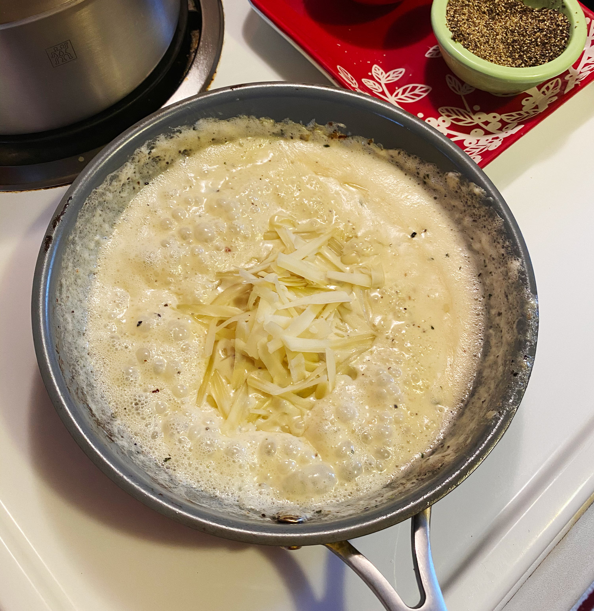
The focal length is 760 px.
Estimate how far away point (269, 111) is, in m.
0.464
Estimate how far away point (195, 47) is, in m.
0.531
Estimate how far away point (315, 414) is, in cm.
41.8
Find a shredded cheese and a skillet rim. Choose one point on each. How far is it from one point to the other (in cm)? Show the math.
Shredded cheese: at (284, 330), depth ≈ 41.3 cm
Skillet rim: at (153, 493), depth ≈ 36.7 cm
Offset in the image plane ≈ 9.9 cm
Depth offset = 41.3 − 36.7 = 4.6 cm
Distance = √(offset in the image plane² + depth offset²) = √(9.9² + 4.6²) = 10.9 cm
